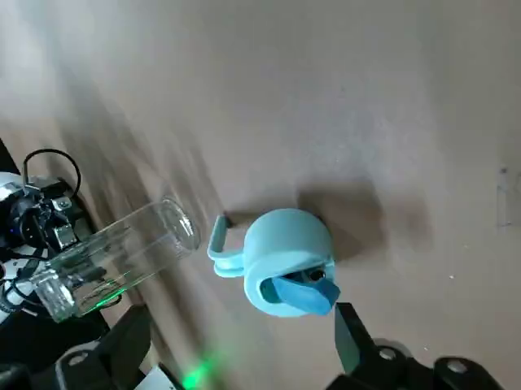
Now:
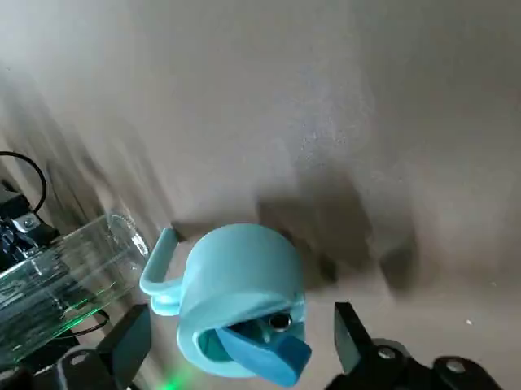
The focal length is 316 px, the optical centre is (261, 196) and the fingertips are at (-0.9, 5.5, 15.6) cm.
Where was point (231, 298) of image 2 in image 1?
[284, 256]
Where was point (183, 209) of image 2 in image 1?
[234, 200]
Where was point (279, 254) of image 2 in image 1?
[315, 229]
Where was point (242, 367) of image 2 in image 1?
[290, 307]
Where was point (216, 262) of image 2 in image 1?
[271, 234]
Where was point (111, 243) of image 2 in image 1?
[159, 224]
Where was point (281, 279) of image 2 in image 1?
[318, 245]
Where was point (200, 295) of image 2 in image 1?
[261, 255]
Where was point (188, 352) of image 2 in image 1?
[253, 298]
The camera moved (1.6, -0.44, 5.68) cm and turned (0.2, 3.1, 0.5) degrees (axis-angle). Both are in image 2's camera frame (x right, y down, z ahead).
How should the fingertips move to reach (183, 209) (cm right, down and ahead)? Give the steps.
Same point in image 1: (234, 200)
Lens distortion: small
With the camera's turn undone = (234, 200) rotated by (-0.2, -3.1, -0.5) degrees = (217, 201)
Disparity in x = 217 − 183 = 34 px
Pixels from centre = 217 − 261 = -44 px
Depth = (focal length × move right − pixels from centre × move ahead) / disparity = (316 × 1.6 − (-44) × 5.68) / 34 = (505.6 − (-249.92)) / 34 = 755.52 / 34 = 22.2 cm
Right of the camera = (x − centre x) × depth / focal length = (183 − 261) × 22.2 / 316 = -5.5 cm
Down from the camera = (y − centre y) × depth / focal length = (209 − 196) × 22.2 / 316 = 0.9 cm
Offset = (right, down, depth) − fingertips = (-5.5, 0.9, 22.2) − (-0.9, 5.5, 15.6) = (-4.6, -4.6, 6.6) cm
Would the fingertips close on that exact spot? no
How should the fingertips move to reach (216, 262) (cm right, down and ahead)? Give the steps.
Same point in image 1: (271, 234)
Lens distortion: small
With the camera's turn undone = (271, 234) rotated by (-0.2, -3.1, -0.5) degrees = (254, 235)
Disparity in x = 254 − 216 = 38 px
Pixels from centre = 254 − 261 = -7 px
Depth = (focal length × move right − pixels from centre × move ahead) / disparity = (316 × 1.6 − (-7) × 5.68) / 38 = (505.6 − (-39.76)) / 38 = 545.36 / 38 = 14.4 cm
Right of the camera = (x − centre x) × depth / focal length = (216 − 261) × 14.4 / 316 = -2.1 cm
Down from the camera = (y − centre y) × depth / focal length = (262 − 196) × 14.4 / 316 = 3.0 cm
Offset = (right, down, depth) − fingertips = (-2.1, 3.0, 14.4) − (-0.9, 5.5, 15.6) = (-1.2, -2.5, -1.2) cm
Would the fingertips close on that exact spot? no
